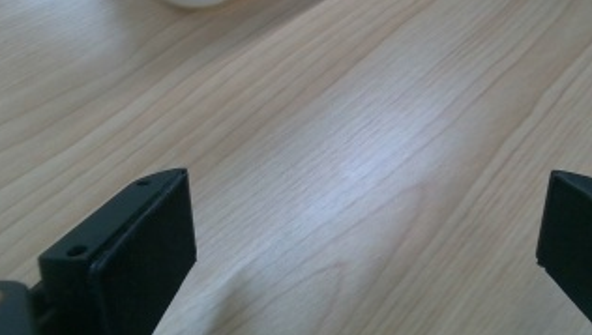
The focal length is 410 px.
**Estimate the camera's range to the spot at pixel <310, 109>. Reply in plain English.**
Seen from the camera, the spot at pixel <310, 109> lies at a depth of 15.5 cm.

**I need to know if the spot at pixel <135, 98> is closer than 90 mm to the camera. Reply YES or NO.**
NO

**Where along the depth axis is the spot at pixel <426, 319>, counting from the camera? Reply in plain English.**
Seen from the camera, the spot at pixel <426, 319> lies at a depth of 11.4 cm.

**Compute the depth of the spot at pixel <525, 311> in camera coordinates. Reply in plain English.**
From the viewpoint of this photo, the spot at pixel <525, 311> is 11.3 cm away.

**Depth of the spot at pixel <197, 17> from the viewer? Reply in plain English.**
The spot at pixel <197, 17> appears at a camera distance of 18.5 cm.

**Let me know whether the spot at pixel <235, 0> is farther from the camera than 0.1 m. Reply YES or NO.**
YES

